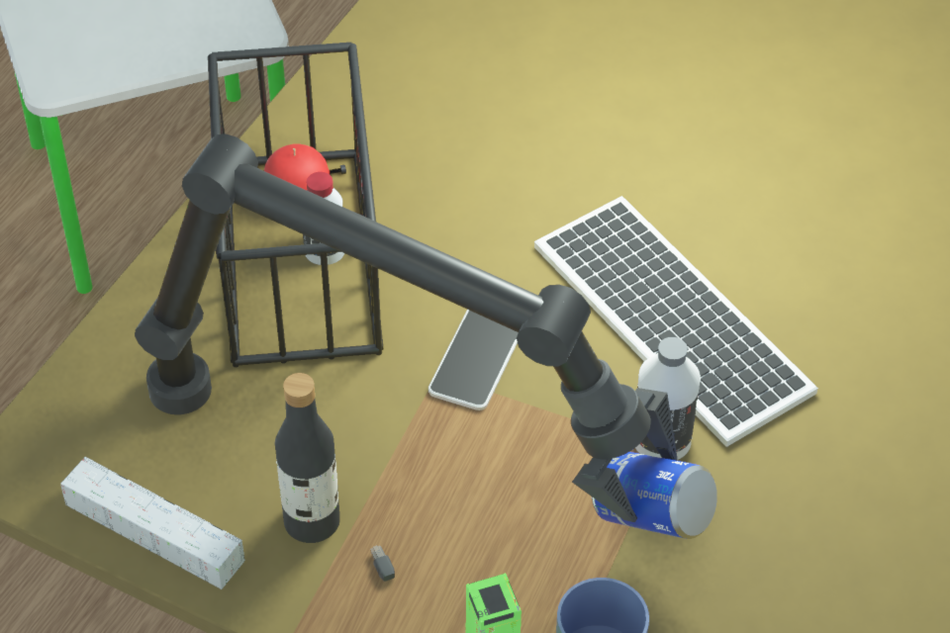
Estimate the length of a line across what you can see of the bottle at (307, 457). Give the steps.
Physical span ~ 5.9 cm
Edge pixels: (276, 460), (334, 455)
Span in pixels = sqrt((334 - 276)**2 + (460 - 455)**2) = 58 px
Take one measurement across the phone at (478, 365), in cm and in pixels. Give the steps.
Physical span ~ 6.8 cm
Edge pixels: (447, 350), (500, 376)
Span in pixels = sqrt((500 - 447)**2 + (376 - 350)**2) = 59 px
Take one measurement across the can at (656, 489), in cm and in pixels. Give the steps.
Physical span ~ 7.3 cm
Edge pixels: (648, 529), (664, 457)
Span in pixels = sqrt((664 - 648)**2 + (529 - 457)**2) = 74 px
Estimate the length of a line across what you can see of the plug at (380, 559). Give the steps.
Physical span ~ 3.9 cm
Edge pixels: (374, 547), (390, 579)
Span in pixels = sqrt((390 - 374)**2 + (579 - 547)**2) = 36 px
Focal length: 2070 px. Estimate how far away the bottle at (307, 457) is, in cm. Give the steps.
Distance = focal length * physical span / span in pixels = 2070 * 5.9 / 58 = 210.6 cm
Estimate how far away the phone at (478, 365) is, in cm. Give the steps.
Distance = focal length * physical span / span in pixels = 2070 * 6.8 / 59 = 238.6 cm
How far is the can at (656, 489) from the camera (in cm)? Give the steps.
Distance = focal length * physical span / span in pixels = 2070 * 7.3 / 74 = 204.2 cm
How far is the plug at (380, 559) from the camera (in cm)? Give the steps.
Distance = focal length * physical span / span in pixels = 2070 * 3.9 / 36 = 224.2 cm
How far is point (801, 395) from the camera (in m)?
2.30
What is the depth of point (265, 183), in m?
1.98
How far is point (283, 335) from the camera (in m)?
2.31
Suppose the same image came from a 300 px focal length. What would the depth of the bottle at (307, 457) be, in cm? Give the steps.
Distance = focal length * physical span / span in pixels = 300 * 5.9 / 58 = 30.5 cm
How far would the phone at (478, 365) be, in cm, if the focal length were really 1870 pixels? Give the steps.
Distance = focal length * physical span / span in pixels = 1870 * 6.8 / 59 = 215.5 cm
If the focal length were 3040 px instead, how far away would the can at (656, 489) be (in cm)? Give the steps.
Distance = focal length * physical span / span in pixels = 3040 * 7.3 / 74 = 299.9 cm
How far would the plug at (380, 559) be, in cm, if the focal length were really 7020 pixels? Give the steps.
Distance = focal length * physical span / span in pixels = 7020 * 3.9 / 36 = 760.5 cm
